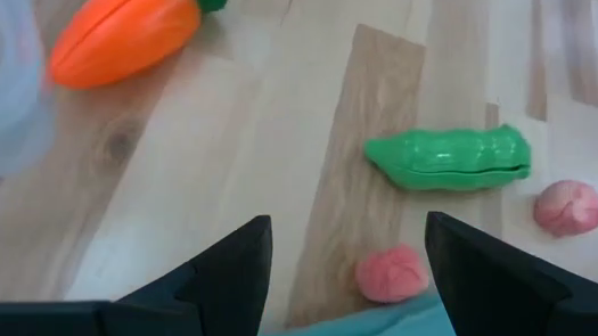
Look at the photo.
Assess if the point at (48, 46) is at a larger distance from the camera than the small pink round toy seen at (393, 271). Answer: yes
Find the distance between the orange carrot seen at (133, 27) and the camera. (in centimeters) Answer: 16
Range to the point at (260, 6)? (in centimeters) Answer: 22
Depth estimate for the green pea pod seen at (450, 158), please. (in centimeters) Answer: 17
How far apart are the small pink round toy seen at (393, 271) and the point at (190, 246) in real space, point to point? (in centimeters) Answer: 9
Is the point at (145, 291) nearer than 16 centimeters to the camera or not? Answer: yes
